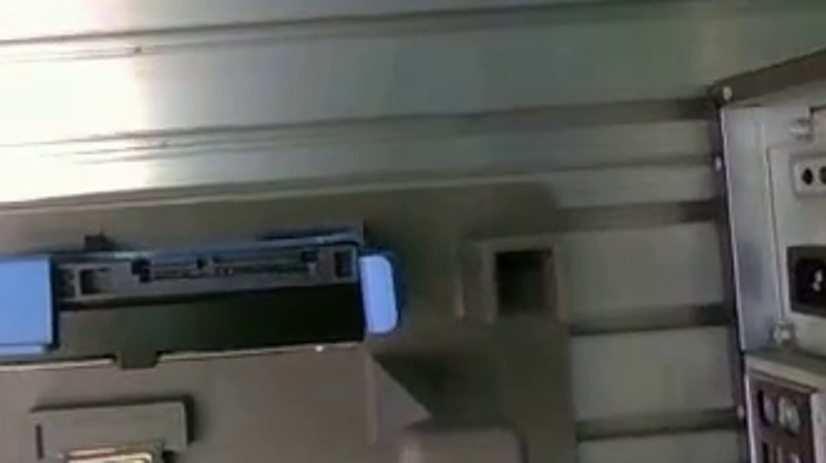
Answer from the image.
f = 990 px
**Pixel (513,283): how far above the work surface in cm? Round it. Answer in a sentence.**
Relative to the work surface, the height of pixel (513,283) is 2cm.

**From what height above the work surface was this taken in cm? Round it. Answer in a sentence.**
The camera is 37cm above the work surface.

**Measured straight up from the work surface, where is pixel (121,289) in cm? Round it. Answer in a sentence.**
Relative to the work surface, the height of pixel (121,289) is 15cm.

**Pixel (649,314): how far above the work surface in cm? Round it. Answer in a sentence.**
Measured up from the work surface, pixel (649,314) is at 0cm.

